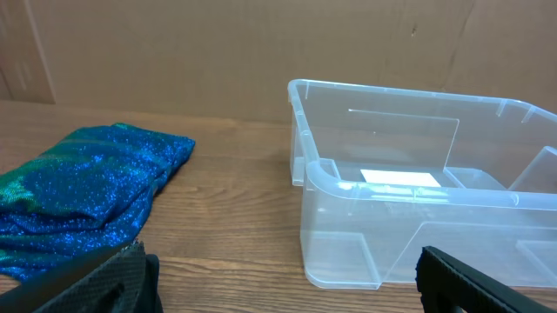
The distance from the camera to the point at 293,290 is 272mm.
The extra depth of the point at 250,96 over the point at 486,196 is 389mm.
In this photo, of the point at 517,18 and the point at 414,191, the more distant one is the point at 517,18.
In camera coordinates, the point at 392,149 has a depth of 476mm.
